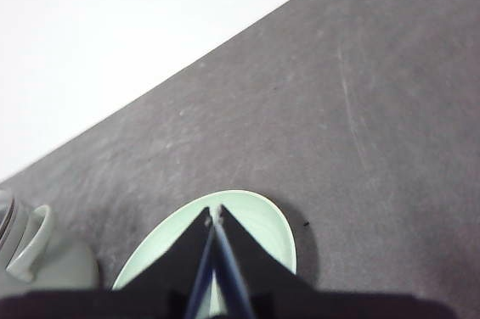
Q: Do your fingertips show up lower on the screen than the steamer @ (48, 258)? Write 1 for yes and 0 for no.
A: 0.
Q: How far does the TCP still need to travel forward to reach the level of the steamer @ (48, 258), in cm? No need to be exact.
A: 17 cm forward.
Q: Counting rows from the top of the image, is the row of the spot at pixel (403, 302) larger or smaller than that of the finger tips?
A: The row number is larger for the spot at pixel (403, 302).
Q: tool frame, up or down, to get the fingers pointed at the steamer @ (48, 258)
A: You'd move down.
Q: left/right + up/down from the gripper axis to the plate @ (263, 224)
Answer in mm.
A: Move 44 mm to the right and 122 mm down.
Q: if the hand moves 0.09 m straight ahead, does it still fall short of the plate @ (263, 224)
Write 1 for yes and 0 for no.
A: 1
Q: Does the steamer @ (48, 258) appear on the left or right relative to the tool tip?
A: Left!
